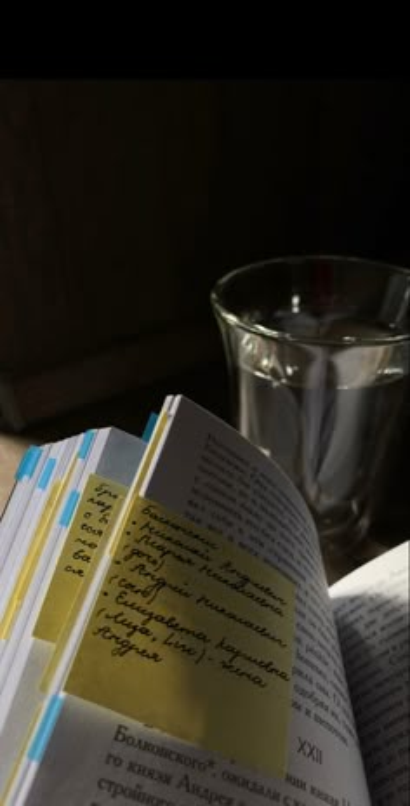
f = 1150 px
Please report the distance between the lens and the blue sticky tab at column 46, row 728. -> 34 cm
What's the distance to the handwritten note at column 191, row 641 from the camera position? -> 38 cm
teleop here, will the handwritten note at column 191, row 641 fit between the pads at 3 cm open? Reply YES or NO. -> NO
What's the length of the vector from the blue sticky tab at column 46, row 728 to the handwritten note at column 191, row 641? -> 7 cm
